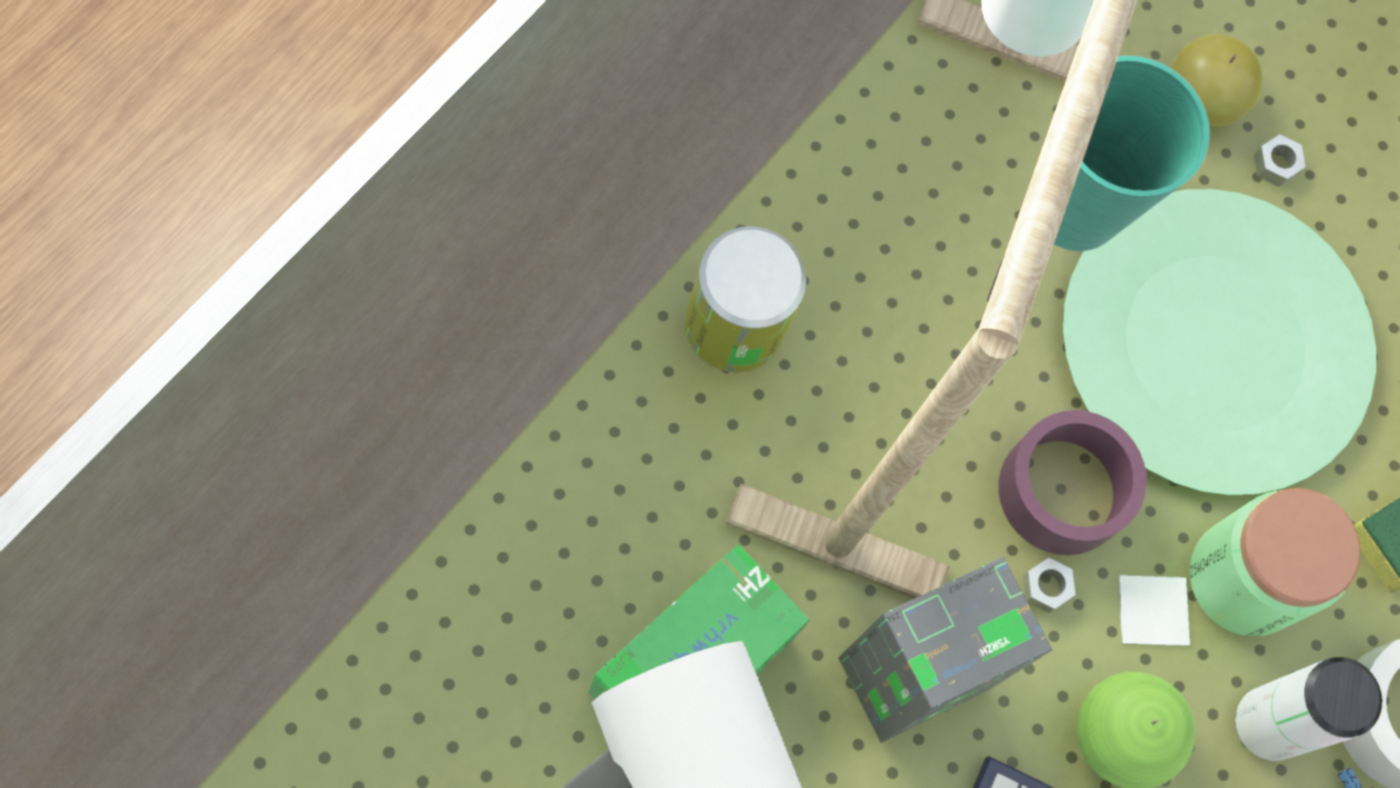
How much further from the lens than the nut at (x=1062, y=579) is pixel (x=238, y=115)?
Approx. 102cm
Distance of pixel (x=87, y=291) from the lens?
Approx. 239cm
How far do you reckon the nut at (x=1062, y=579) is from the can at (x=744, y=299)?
Approx. 31cm
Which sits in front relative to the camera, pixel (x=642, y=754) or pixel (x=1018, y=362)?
Pixel (x=642, y=754)
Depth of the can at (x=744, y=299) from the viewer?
Approx. 138cm
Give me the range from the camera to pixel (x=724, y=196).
Approx. 211cm
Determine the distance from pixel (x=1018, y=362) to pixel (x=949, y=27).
Approx. 27cm
